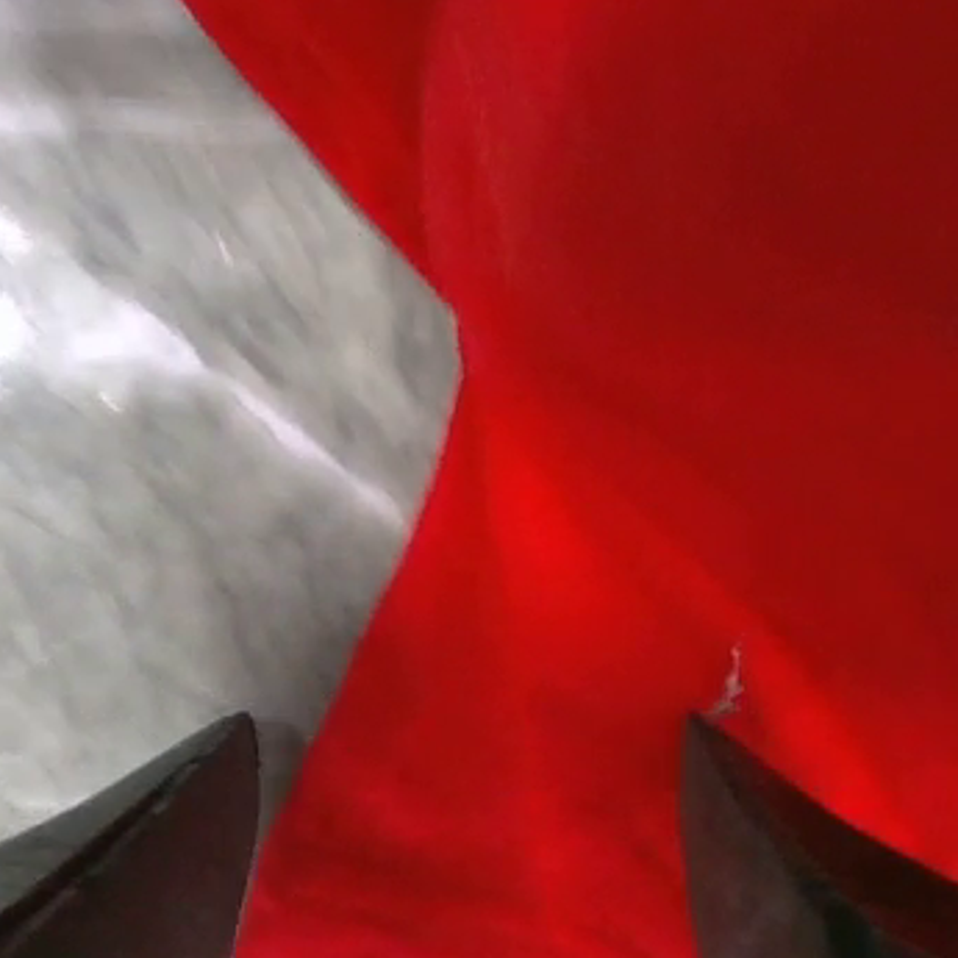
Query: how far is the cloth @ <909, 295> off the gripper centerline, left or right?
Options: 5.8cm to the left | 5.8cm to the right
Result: 5.8cm to the right
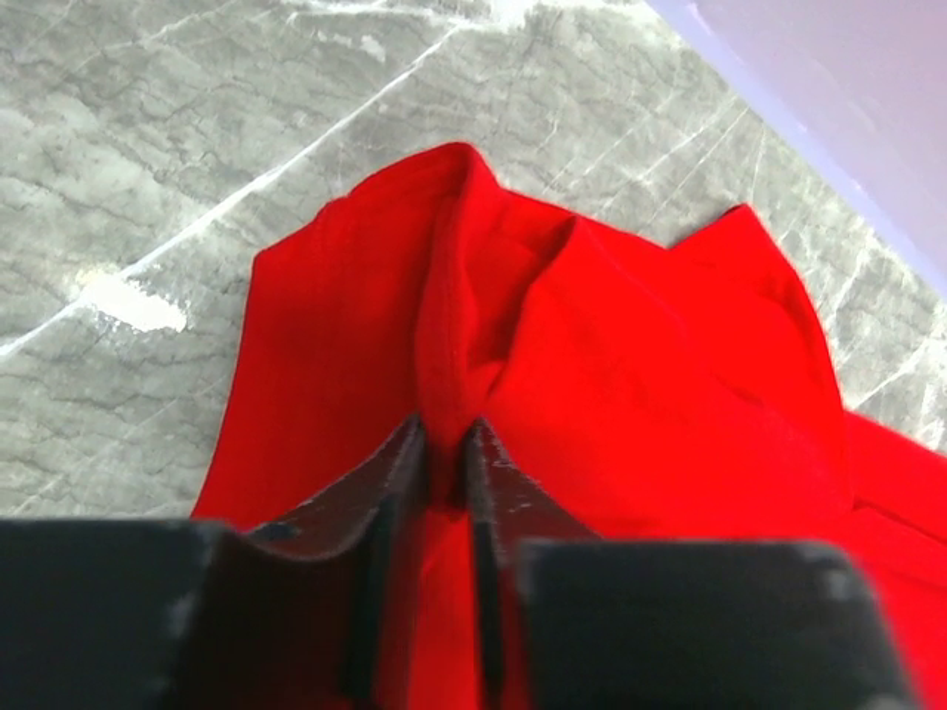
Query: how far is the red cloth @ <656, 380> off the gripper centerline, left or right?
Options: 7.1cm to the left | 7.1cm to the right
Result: 7.1cm to the right
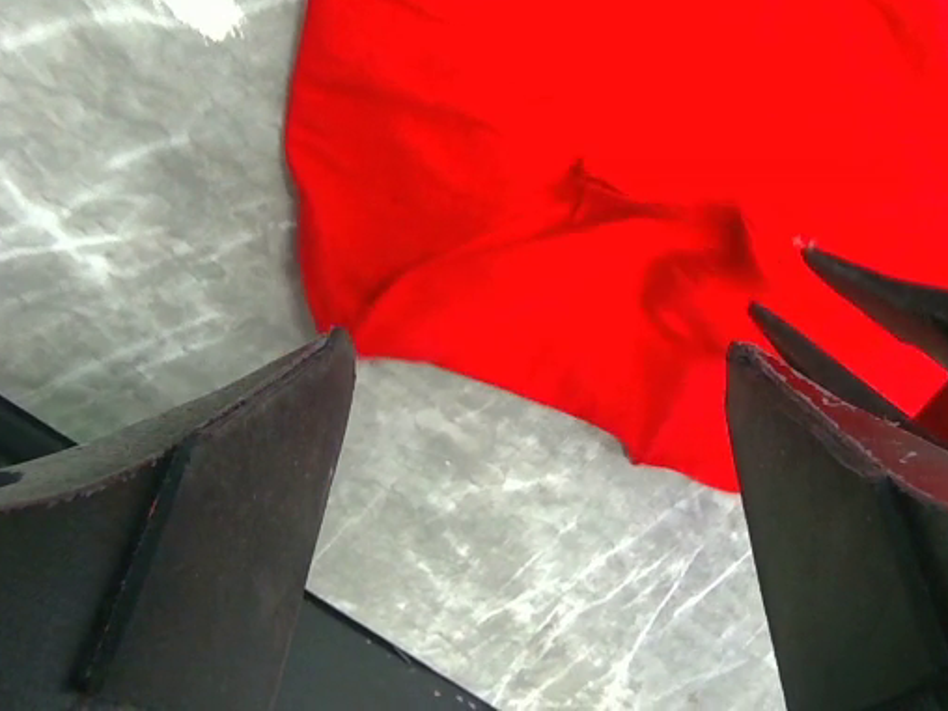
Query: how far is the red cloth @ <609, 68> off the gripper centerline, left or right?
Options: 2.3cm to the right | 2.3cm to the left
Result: 2.3cm to the right
